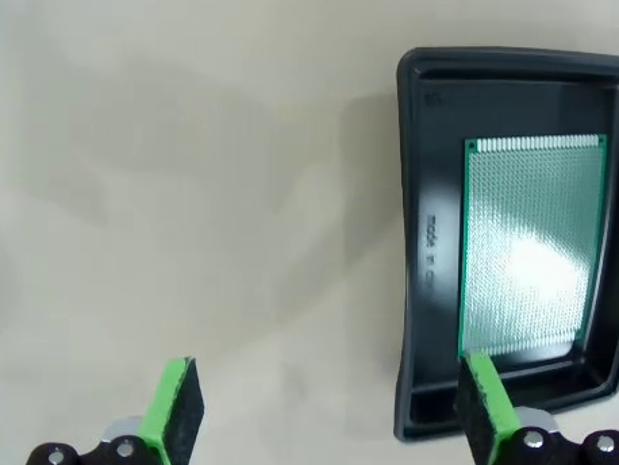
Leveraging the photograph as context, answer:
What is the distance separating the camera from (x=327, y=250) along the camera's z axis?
22.9 cm

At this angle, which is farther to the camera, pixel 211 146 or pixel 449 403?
pixel 449 403

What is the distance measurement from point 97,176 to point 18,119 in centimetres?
5.0

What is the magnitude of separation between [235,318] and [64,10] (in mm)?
169

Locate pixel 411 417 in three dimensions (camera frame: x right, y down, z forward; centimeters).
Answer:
(5.2, 9.5, 23.5)

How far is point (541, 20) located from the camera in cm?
19.4

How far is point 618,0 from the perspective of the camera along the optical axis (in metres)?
0.190

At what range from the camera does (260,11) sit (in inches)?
7.49

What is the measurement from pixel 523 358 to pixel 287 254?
0.492 ft

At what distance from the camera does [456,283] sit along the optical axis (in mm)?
237

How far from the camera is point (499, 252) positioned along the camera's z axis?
0.232 meters

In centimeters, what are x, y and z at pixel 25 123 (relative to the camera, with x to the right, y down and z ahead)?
(-13.5, -5.0, 20.0)

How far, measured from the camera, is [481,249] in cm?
23.1

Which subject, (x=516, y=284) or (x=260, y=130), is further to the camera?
(x=516, y=284)

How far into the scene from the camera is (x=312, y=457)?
0.902ft

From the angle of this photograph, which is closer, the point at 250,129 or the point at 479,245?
the point at 250,129

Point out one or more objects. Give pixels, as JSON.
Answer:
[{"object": "tray", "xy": [425, 252]}]

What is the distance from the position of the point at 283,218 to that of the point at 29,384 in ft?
0.617
